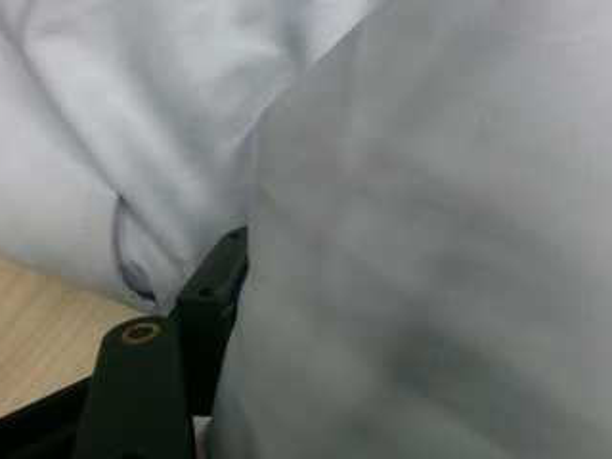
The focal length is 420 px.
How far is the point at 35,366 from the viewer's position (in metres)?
0.116

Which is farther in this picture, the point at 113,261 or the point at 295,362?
the point at 113,261

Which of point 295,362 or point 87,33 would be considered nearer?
point 295,362

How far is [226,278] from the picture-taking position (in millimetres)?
88

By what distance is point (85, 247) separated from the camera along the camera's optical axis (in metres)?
0.107

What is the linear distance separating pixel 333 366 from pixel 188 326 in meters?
0.030

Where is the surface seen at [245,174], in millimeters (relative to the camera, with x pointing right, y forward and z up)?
(-15, 108, 14)

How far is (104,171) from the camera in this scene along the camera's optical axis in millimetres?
107

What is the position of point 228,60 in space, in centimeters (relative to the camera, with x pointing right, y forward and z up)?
(-1.9, 10.6, 4.3)

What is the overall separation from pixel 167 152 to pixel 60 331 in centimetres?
5.7

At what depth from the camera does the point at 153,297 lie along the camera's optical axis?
0.107 m

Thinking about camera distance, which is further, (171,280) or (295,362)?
(171,280)

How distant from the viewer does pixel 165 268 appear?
107 millimetres

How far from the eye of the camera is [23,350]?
0.117 m

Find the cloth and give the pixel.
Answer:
[473, 220]

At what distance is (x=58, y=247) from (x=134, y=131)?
0.034 metres

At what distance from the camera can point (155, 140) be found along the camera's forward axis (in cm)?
10.6
